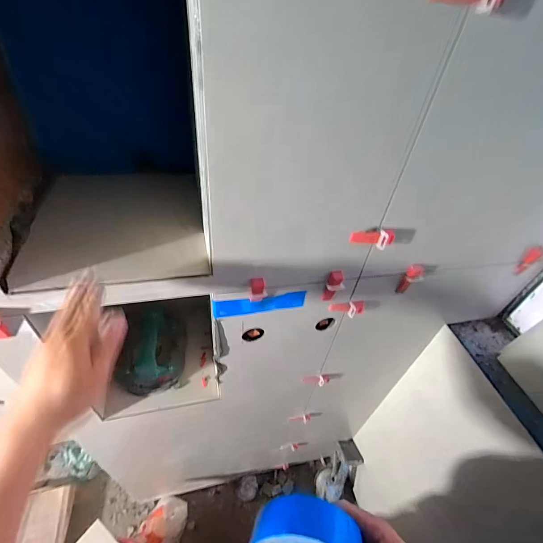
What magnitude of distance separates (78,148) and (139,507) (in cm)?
138.9

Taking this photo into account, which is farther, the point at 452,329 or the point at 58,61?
the point at 452,329

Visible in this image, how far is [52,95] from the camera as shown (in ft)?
1.77

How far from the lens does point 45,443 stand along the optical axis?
0.28 meters

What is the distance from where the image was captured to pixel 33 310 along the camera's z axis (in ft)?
1.39

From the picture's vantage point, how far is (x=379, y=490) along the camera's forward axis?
3.559 feet

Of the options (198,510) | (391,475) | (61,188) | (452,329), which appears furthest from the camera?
(198,510)

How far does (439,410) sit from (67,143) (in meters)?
1.05

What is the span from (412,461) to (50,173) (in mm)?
1192

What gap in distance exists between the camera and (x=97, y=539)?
2.871 feet

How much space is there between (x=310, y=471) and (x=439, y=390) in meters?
0.87

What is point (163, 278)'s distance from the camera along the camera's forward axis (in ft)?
1.47

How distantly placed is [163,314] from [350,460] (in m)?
1.00

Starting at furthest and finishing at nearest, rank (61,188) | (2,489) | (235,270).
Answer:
(61,188)
(235,270)
(2,489)

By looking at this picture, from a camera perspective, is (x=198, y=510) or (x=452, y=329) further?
(x=198, y=510)

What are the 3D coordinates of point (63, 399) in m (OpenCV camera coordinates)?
(-0.196, 0.121, 0.287)

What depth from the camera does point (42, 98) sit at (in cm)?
53.3

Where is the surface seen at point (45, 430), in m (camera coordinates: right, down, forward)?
(-0.207, 0.147, 0.279)

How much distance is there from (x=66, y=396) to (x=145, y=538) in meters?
1.24

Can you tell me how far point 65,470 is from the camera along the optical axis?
1.28 meters

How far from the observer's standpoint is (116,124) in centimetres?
60.1

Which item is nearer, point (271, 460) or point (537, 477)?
point (537, 477)

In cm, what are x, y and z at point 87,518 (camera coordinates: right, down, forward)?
(-71.7, 96.6, 117.2)
